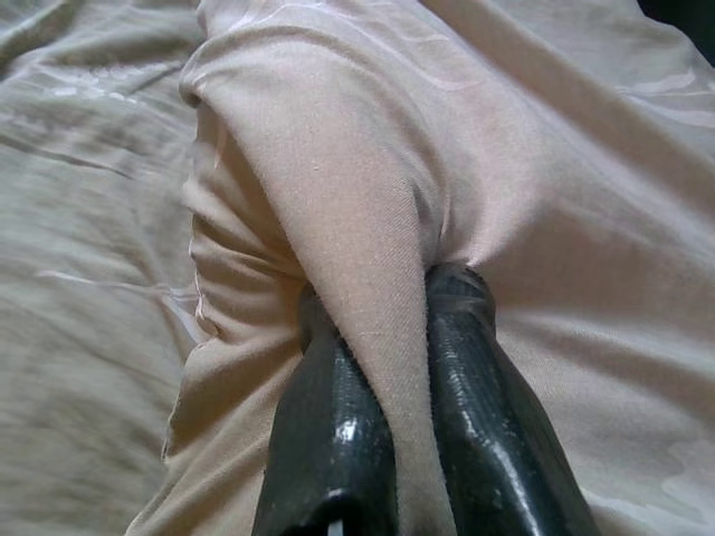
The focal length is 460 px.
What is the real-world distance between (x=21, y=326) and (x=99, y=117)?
15.0 cm

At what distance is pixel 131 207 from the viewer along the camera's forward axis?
0.275 meters

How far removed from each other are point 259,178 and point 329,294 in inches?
1.36

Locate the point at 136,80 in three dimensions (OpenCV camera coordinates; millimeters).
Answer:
(-165, -139, 323)

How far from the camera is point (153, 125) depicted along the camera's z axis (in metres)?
0.308

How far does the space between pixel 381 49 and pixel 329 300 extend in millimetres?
86

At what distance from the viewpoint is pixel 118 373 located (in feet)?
0.745

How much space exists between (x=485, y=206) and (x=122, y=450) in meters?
0.206

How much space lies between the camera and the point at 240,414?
0.372ft

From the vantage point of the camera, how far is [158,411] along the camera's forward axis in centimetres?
22.4

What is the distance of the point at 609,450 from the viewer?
0.101m

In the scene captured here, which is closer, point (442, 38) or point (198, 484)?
point (198, 484)

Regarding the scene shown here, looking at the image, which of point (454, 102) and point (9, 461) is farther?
point (9, 461)

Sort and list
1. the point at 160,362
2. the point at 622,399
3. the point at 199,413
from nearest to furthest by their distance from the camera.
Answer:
the point at 622,399 → the point at 199,413 → the point at 160,362

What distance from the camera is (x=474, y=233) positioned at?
0.099 m

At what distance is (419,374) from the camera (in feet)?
0.194

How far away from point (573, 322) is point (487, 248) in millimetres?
34

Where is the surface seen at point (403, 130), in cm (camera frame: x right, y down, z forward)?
(0.9, -3.0, 9.5)

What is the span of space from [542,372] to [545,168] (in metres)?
0.050

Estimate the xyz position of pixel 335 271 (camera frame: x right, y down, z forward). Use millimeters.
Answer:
(-4, 0, 66)

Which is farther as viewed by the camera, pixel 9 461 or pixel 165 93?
pixel 165 93

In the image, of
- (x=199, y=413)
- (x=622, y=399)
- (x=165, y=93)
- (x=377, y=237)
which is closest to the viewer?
(x=377, y=237)

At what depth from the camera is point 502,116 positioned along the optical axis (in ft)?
0.380
